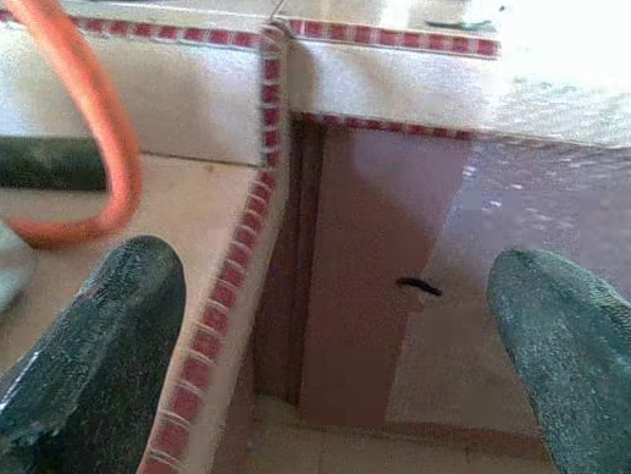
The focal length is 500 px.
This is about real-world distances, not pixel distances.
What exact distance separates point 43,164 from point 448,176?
35.4 centimetres

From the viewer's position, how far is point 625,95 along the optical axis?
1.224 feet

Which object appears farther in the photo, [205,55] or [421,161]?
[421,161]

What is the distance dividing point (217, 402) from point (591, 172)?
366mm

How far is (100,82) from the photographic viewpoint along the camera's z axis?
0.20 meters

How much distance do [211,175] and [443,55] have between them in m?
0.22

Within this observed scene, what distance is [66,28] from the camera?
0.620 ft

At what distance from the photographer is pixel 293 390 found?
86.8cm

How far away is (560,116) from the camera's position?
0.39m

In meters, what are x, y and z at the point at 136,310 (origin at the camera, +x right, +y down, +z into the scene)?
(-0.027, 0.011, 0.074)

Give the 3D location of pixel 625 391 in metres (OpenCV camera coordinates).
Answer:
(0.040, 0.020, 0.063)

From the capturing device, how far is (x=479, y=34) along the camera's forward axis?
39.2cm

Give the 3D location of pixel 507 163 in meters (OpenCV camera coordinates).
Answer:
(0.173, -0.067, 0.443)

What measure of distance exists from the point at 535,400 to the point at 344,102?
1.241 ft

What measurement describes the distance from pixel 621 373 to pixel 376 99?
387mm

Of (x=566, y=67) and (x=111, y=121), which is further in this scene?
(x=566, y=67)

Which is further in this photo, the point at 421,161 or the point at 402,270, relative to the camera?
the point at 402,270

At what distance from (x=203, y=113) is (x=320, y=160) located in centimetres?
14.2

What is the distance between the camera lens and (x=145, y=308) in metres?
0.08

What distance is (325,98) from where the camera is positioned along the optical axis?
0.43m

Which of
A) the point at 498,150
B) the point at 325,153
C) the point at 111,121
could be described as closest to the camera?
the point at 111,121

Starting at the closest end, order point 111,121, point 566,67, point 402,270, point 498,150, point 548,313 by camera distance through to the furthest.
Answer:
point 548,313, point 111,121, point 566,67, point 498,150, point 402,270

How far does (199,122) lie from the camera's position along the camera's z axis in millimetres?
416
